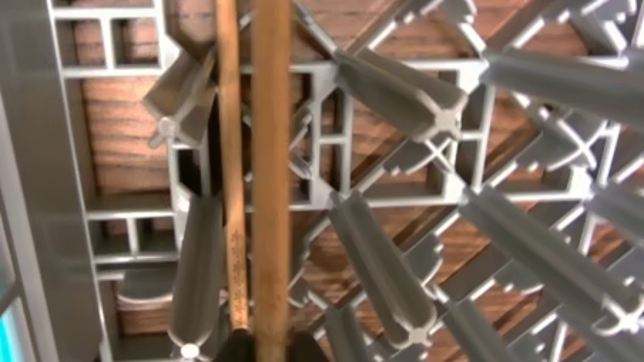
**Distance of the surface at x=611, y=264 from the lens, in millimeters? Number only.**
213

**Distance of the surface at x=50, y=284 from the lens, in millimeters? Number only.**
138

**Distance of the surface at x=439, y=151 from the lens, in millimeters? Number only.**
178

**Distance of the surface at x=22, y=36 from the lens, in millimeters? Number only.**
119

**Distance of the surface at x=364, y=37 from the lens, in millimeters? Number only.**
165

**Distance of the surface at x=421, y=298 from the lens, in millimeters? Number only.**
112

